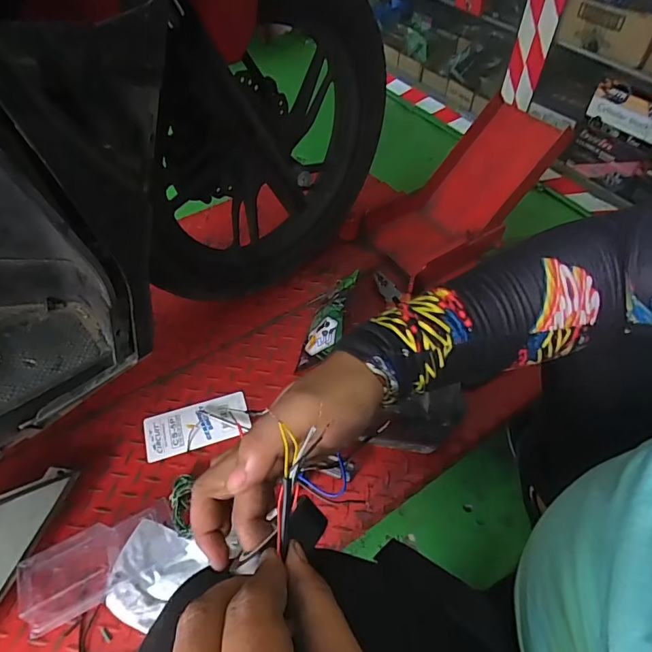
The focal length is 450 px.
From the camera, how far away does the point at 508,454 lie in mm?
794

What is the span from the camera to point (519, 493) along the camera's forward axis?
0.76 m

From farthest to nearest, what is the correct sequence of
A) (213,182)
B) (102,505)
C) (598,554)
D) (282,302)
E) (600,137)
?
(600,137) → (282,302) → (213,182) → (102,505) → (598,554)

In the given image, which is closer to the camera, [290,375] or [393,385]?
[393,385]

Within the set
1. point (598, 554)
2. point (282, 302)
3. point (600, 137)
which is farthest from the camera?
point (600, 137)

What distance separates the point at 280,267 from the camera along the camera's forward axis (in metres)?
0.79

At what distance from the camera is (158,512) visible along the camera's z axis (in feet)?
1.92

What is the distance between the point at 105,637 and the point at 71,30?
583 mm

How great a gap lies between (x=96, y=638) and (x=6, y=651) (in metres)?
0.10

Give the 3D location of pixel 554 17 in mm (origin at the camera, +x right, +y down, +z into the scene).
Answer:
(532, -719, 1057)

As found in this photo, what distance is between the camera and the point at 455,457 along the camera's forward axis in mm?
648

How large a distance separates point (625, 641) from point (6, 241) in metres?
0.51

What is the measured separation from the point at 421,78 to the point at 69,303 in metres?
1.44

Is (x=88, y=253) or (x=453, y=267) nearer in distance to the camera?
(x=88, y=253)

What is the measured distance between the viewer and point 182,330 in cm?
75.9

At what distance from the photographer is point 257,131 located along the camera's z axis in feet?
1.77

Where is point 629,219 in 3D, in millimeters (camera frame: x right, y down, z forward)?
(231, -81, 345)

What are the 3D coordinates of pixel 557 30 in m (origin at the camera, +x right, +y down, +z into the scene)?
(0.543, -0.692, 1.064)

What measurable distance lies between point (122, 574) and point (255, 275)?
0.46 meters

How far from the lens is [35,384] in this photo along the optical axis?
396 millimetres

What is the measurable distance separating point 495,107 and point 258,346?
646 millimetres

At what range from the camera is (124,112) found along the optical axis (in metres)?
0.34

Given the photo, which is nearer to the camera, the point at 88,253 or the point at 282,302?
the point at 88,253
